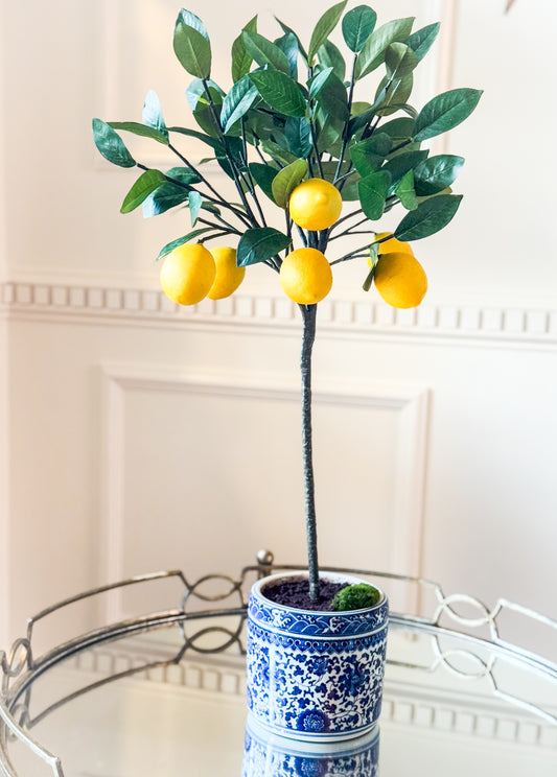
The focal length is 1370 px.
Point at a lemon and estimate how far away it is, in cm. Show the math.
Pixel: (188, 274)
Endpoints: (178, 302), (200, 243)
Size in pixels = √((200 − 178)² + (302 − 243)²) = 63 px
Actual size ≈ 5.7 cm
Depth = focal length × actual size ÷ size in pixels = 1370 × 5.7 ÷ 63 = 124.0 cm
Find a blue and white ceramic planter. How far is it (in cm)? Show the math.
Pixel: (316, 666)
Endpoints: (261, 581), (357, 735)
Size in pixels = √((357 − 261)² + (735 − 581)²) = 181 px
Actual size ≈ 17.4 cm
Depth = focal length × actual size ÷ size in pixels = 1370 × 17.4 ÷ 181 = 131.7 cm
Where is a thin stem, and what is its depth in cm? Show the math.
Pixel: (308, 443)
Endpoints: (306, 305), (312, 599)
Size in pixels = √((312 − 306)² + (599 − 305)²) = 294 px
Actual size ≈ 28.8 cm
Depth = focal length × actual size ÷ size in pixels = 1370 × 28.8 ÷ 294 = 134.2 cm
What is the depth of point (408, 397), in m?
1.921
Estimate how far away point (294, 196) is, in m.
1.226
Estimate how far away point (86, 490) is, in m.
2.098
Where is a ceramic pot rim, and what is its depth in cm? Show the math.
Pixel: (323, 577)
Endpoints: (252, 587), (386, 597)
Size in pixels = √((386 − 252)² + (597 − 587)²) = 134 px
Actual size ≈ 13.8 cm
Depth = focal length × actual size ÷ size in pixels = 1370 × 13.8 ÷ 134 = 141.1 cm
